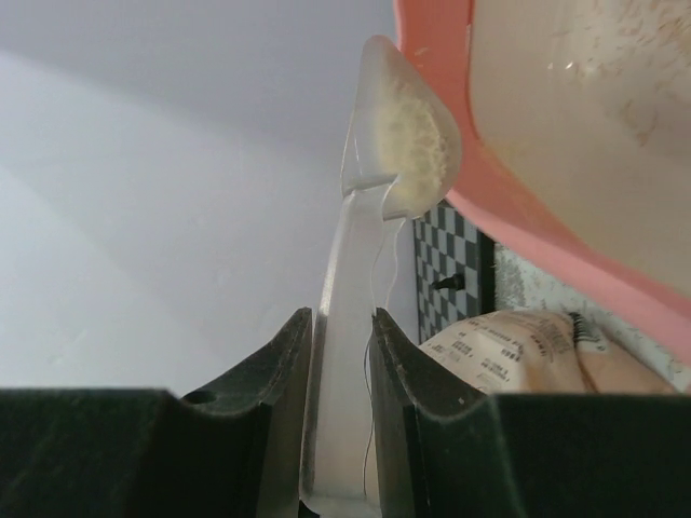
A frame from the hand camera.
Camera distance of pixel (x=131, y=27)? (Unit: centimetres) Somewhere near 70.4 centimetres.
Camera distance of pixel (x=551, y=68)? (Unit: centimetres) Somewhere near 36.5 centimetres.
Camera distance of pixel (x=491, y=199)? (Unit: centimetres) Somewhere near 23.5 centimetres.
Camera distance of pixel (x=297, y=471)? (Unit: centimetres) Somewhere near 10.2 centimetres.
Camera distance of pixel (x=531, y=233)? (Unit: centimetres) Somewhere near 19.5 centimetres.
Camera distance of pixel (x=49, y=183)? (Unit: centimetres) Somewhere near 73.4 centimetres.
